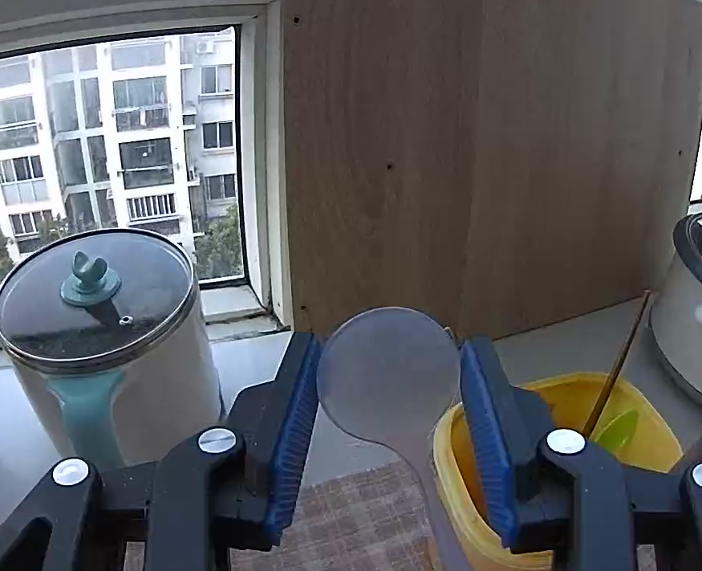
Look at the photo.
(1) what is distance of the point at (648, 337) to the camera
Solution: about 0.531 metres
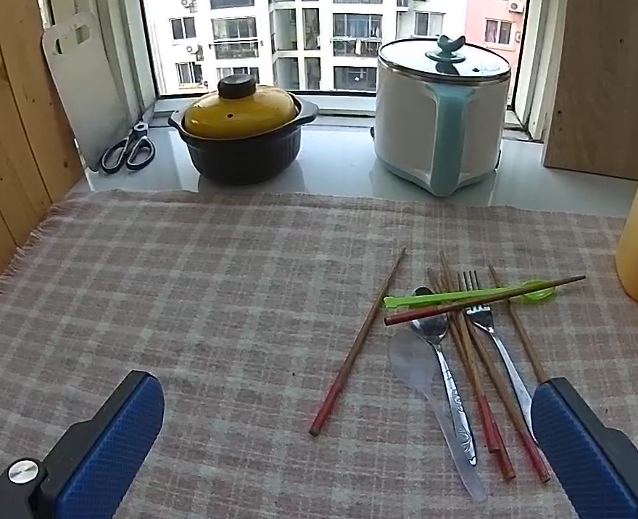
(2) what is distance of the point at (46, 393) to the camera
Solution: about 0.333 metres
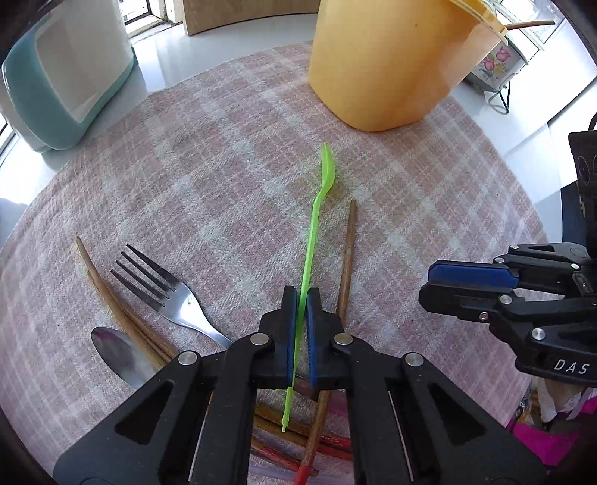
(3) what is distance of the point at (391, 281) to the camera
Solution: about 0.125 metres
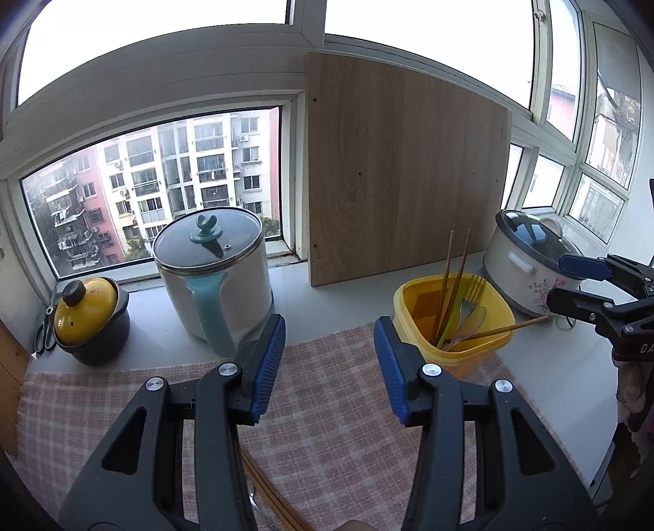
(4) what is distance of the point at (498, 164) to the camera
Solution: about 0.504 metres
